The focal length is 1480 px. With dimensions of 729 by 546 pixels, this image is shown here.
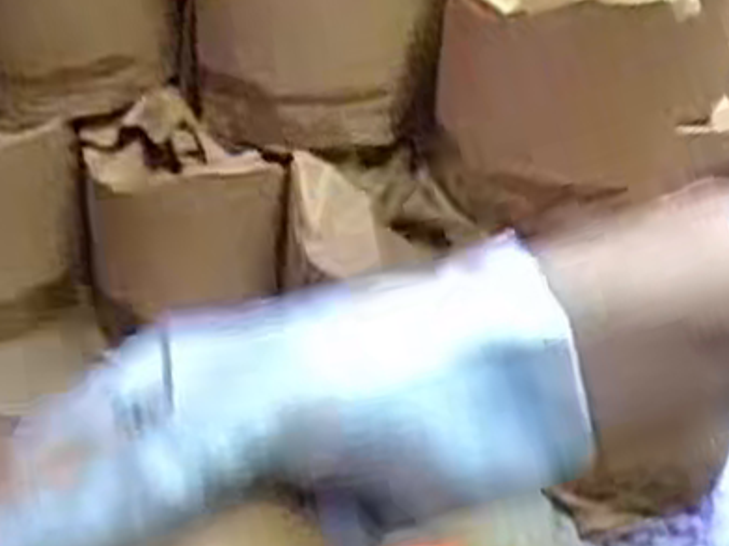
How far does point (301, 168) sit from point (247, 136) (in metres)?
0.03

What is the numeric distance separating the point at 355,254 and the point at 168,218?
0.09 meters

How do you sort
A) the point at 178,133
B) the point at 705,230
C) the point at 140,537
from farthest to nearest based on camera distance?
1. the point at 178,133
2. the point at 705,230
3. the point at 140,537

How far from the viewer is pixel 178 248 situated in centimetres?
70.4

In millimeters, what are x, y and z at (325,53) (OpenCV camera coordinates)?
(-18, -103, 697)

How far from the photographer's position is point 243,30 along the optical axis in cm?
67.8

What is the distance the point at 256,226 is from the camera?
697 mm

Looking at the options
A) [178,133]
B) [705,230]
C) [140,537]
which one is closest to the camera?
[140,537]

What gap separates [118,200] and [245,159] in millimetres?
60

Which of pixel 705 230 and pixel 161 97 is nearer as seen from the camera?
pixel 705 230

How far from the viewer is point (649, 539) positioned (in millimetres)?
635

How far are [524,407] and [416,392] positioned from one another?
0.100 feet

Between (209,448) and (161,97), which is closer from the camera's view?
(209,448)

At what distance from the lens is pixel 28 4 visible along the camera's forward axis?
658 millimetres

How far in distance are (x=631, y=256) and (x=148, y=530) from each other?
0.15 m

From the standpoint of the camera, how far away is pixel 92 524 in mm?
333

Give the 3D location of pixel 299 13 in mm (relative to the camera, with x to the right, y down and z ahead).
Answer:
(-29, -117, 674)

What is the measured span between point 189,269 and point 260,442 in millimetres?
383

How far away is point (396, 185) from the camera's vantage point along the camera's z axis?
2.098ft

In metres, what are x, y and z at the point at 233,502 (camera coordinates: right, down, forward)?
(-0.028, 0.050, 0.340)

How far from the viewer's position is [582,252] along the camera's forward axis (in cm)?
38.7

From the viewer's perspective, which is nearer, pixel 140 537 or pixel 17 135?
pixel 140 537

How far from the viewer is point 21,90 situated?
0.68 meters
